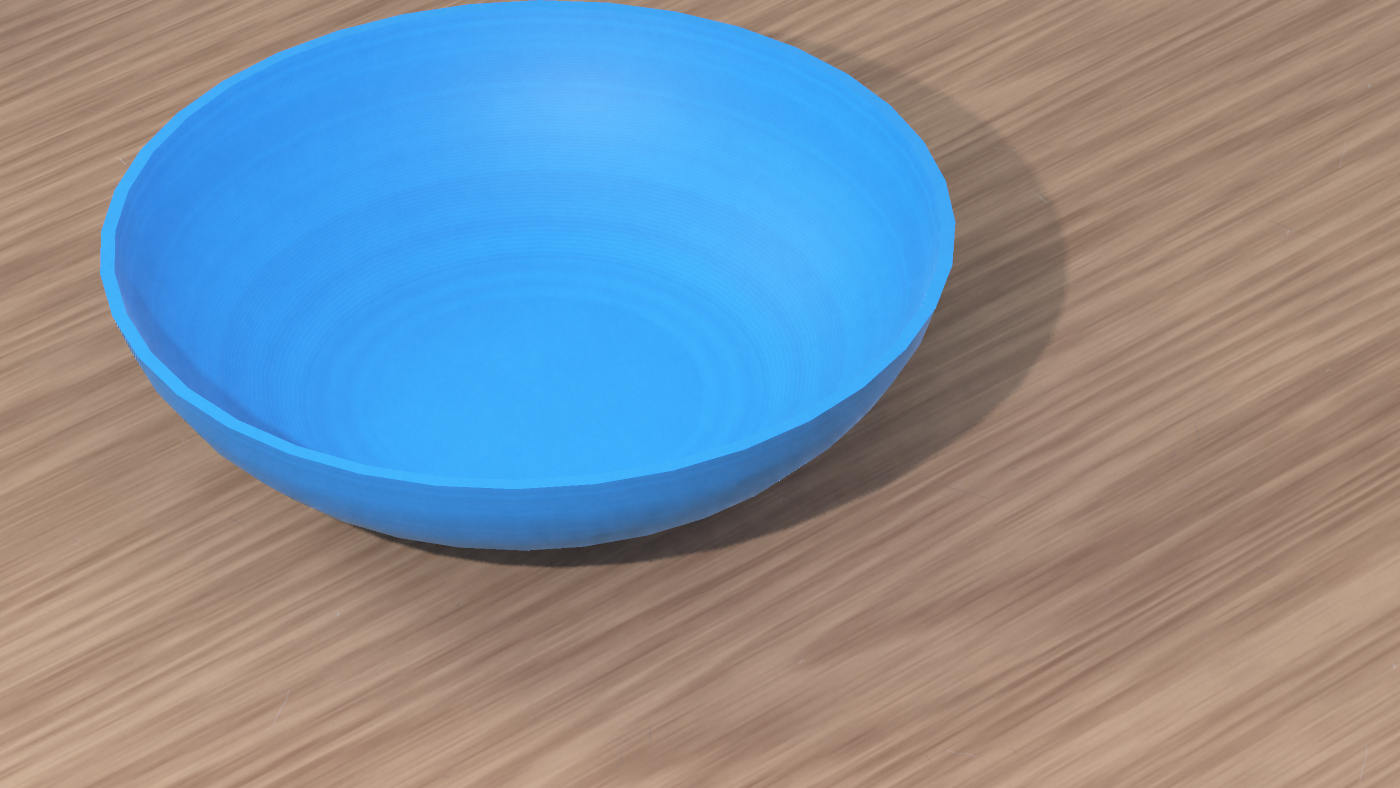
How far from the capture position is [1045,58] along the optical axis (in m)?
1.129

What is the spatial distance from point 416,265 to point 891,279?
0.372 feet

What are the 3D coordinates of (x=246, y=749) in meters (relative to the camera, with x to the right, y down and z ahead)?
(-0.090, 0.071, 0.929)

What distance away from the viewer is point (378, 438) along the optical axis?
1003 millimetres

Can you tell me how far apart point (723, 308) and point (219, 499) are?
12.3cm

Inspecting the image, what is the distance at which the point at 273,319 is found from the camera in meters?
1.026

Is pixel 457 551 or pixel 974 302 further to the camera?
pixel 974 302

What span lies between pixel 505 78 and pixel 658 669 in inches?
6.92

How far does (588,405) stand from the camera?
1.012 metres

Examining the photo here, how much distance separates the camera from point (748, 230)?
3.427 ft

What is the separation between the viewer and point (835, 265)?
102.6cm

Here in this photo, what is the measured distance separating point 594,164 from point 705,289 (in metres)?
0.043

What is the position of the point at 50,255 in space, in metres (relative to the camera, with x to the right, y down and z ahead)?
(-0.148, -0.032, 1.067)

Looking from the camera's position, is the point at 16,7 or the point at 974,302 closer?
the point at 974,302

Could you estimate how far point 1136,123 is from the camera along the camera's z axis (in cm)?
110.5

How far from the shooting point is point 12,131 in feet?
3.636

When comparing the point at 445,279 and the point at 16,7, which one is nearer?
the point at 445,279

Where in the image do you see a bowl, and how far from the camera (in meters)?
(528, 268), 1.052 meters
